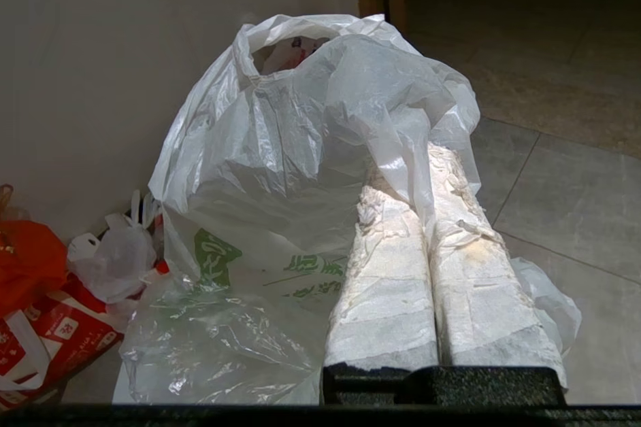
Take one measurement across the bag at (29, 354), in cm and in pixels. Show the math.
Real size ≈ 13.3 cm
Edge pixels: (8, 315), (46, 384)
Size in the image = √((46 - 8)² + (384 - 315)²) = 79 px
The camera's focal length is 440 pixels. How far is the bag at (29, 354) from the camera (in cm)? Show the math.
Distance = focal length · real size / size in the image = 440 · 13.3 / 79 = 74.1 cm
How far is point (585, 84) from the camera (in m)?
1.34
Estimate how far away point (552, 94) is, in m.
1.31
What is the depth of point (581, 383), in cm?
74.3
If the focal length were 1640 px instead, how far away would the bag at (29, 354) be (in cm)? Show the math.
Distance = focal length · real size / size in the image = 1640 · 13.3 / 79 = 276.1 cm
